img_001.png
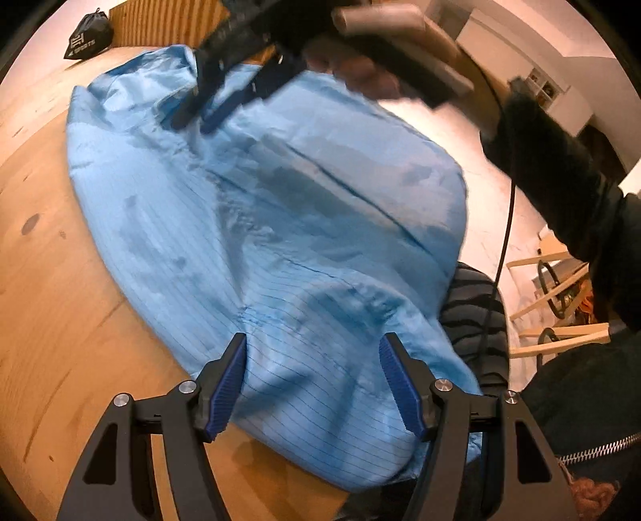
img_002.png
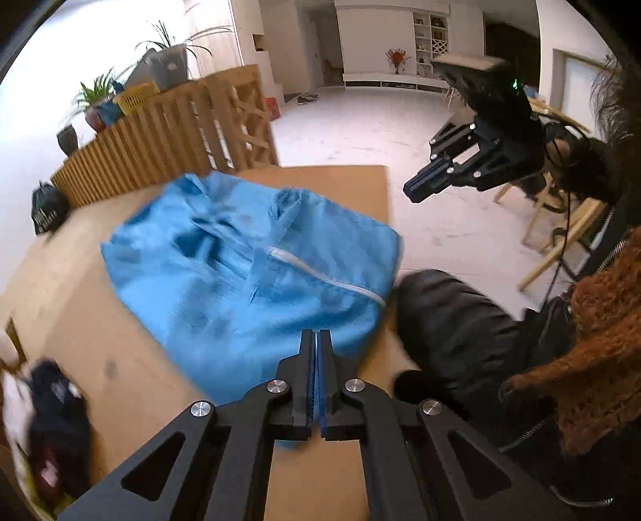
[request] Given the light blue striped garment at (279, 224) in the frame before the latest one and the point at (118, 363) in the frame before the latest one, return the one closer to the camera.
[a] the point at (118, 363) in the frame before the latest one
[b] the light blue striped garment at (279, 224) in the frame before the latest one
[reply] a
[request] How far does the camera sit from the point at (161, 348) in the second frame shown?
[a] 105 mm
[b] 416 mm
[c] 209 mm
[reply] c
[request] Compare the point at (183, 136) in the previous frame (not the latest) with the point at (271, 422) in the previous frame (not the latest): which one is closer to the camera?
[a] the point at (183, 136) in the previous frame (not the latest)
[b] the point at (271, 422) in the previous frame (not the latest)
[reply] b
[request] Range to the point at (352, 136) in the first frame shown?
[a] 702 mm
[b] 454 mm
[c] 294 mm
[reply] c
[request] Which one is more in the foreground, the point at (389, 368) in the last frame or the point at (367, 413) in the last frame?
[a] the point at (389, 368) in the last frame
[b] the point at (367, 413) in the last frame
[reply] b
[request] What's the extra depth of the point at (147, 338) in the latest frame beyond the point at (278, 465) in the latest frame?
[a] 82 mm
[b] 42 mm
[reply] a
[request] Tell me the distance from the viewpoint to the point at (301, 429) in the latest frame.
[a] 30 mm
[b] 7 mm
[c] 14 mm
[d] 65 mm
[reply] d
